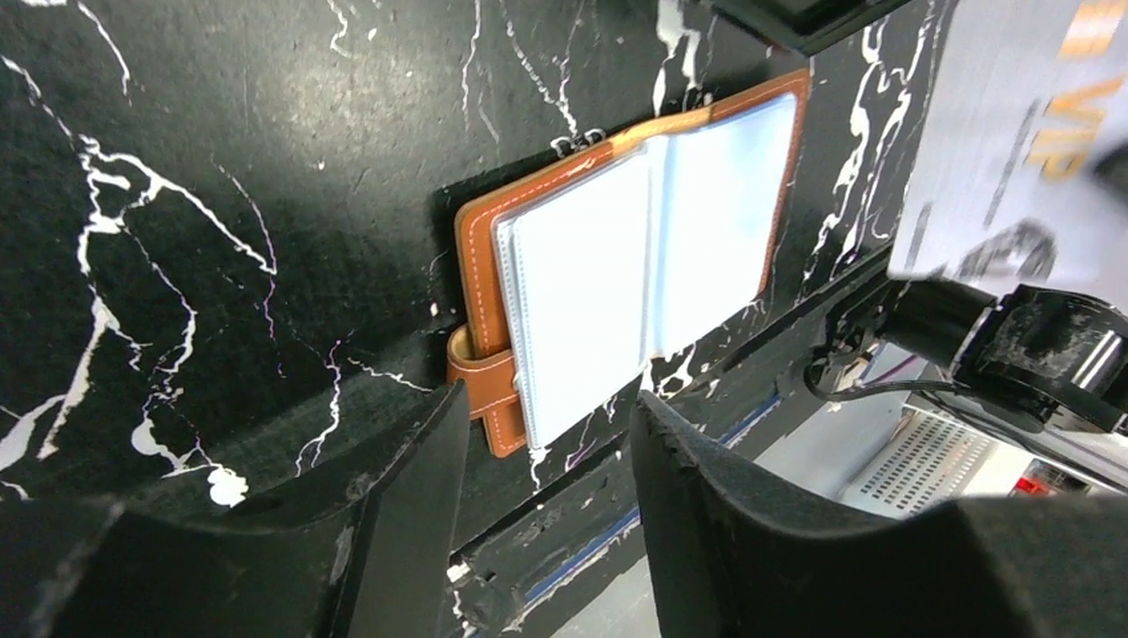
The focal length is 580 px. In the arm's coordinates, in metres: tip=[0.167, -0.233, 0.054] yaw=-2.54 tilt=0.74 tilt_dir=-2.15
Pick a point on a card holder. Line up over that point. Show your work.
Card holder: at (479, 355)
Spot straight below the gripper: (472, 334)
Gap right in the picture: about 0.002 m
Gap up in the picture: about -0.010 m
Picture right, in the arm's axes = (cos(yaw), sin(yaw)) = (cos(-2.54), sin(-2.54)) = (-0.824, -0.566)
Picture up, in the arm's axes = (-sin(yaw), cos(yaw)) = (0.566, -0.824)
Move = gap right * picture right + gap up * picture up = 0.002 * (-0.824, -0.566) + (-0.010) * (0.566, -0.824) = (-0.007, 0.007) m
Goal = tip + move = (0.167, -0.233) + (-0.007, 0.007) = (0.160, -0.226) m
Length of the move = sqrt((-0.007)^2 + 0.007^2) = 0.010 m
Lined up before the move (within 0.02 m)? 0.010 < 0.02, so yes
